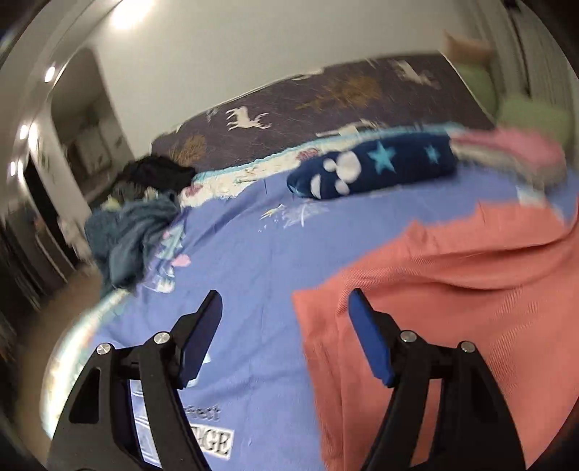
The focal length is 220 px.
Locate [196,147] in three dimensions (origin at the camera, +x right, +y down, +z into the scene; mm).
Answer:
(-499, -487, 1094)

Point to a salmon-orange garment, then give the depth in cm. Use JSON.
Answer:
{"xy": [452, 275], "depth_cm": 16.6}

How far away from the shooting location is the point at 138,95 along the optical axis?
3.666 feet

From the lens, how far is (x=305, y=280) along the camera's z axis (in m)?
0.26

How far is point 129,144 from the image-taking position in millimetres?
1349

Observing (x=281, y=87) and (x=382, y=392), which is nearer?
(x=382, y=392)

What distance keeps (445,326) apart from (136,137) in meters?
1.93

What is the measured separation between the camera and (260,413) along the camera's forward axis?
151mm

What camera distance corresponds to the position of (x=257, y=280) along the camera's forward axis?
1.071ft

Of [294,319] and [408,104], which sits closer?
[294,319]

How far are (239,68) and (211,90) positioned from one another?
216mm

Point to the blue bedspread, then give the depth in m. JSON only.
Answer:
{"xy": [246, 253], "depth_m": 0.437}

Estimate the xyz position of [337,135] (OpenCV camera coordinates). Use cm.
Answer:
(19.7, -39.0, 79.3)

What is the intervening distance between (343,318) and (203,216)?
643 mm

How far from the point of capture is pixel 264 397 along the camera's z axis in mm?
163

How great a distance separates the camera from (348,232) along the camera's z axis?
29.7 cm

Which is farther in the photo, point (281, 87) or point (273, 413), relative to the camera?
point (281, 87)

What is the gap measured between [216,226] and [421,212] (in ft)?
1.79

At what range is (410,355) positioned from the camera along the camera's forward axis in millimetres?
62

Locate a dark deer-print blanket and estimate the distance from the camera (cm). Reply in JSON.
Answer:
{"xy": [325, 101], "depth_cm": 93.9}

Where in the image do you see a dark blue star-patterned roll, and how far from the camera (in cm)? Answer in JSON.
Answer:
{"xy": [372, 167], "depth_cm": 38.0}
